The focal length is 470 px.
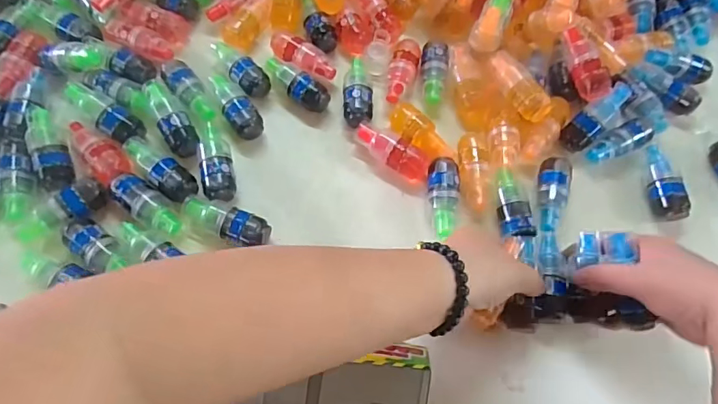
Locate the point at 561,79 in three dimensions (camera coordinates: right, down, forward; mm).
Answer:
(217, -131, 502)

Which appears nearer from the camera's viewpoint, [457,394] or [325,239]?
[457,394]

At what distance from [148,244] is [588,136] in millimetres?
428

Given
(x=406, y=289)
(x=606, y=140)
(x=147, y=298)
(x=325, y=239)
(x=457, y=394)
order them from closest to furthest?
1. (x=147, y=298)
2. (x=406, y=289)
3. (x=457, y=394)
4. (x=325, y=239)
5. (x=606, y=140)

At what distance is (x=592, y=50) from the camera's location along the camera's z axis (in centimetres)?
47.4

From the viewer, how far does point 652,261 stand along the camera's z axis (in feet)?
1.17

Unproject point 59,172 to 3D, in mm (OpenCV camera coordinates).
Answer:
(-270, -26, 422)

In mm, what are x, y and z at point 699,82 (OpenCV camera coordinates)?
(382, -134, 526)

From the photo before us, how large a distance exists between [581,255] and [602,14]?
299 mm

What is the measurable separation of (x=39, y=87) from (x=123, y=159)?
129 mm

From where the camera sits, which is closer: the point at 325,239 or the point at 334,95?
the point at 325,239

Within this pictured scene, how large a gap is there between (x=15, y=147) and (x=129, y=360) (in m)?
0.35

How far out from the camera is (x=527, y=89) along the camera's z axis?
0.45 meters

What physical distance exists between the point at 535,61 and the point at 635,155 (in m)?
0.14

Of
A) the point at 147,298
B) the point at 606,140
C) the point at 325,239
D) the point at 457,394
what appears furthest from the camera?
the point at 606,140

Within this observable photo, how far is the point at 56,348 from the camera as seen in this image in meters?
0.17

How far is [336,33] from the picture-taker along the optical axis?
513mm

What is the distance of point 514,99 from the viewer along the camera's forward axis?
46.3 centimetres

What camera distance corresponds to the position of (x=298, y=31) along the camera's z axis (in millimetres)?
526

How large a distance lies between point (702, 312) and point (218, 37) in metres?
0.51

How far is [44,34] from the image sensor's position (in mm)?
486

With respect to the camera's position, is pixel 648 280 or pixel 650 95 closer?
pixel 648 280

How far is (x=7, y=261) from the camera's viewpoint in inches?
16.15
